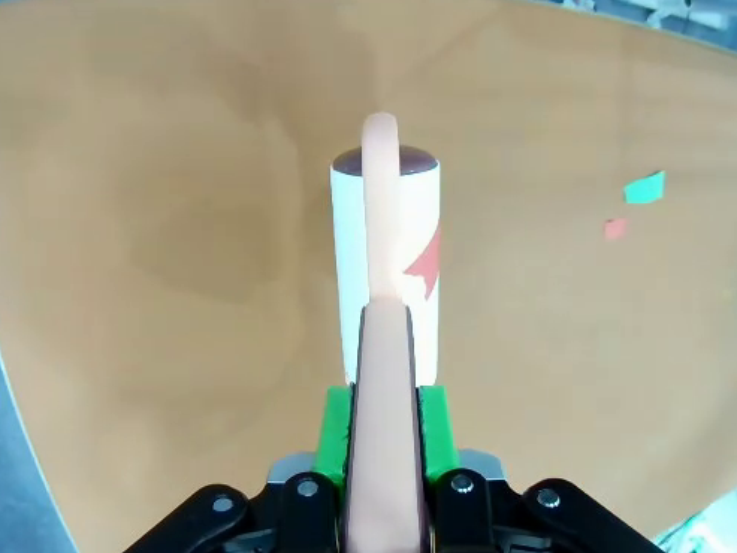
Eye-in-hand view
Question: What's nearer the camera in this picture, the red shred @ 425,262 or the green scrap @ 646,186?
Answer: red shred

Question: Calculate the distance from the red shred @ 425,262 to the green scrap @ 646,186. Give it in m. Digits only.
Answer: 0.257

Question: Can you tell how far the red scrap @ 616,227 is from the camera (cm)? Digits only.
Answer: 35.6

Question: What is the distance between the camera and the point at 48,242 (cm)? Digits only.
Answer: 23.9

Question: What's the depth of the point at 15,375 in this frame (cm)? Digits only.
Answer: 25.5

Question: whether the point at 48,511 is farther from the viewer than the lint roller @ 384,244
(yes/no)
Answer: yes

